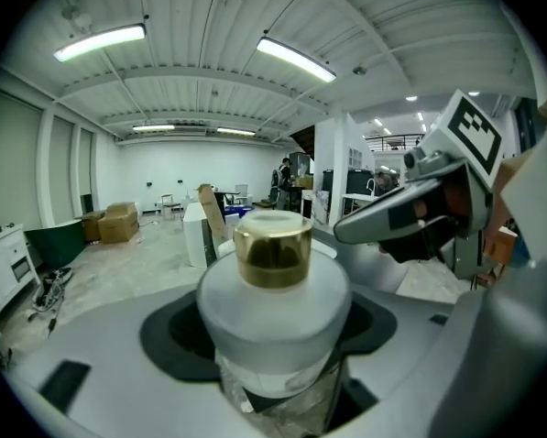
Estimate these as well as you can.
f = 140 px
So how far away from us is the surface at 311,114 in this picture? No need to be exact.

3.0 m.

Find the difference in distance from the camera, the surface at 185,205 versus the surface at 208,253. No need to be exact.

3.2 m.

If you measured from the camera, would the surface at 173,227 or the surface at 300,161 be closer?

The surface at 173,227.

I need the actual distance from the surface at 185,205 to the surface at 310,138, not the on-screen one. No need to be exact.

4.2 m.

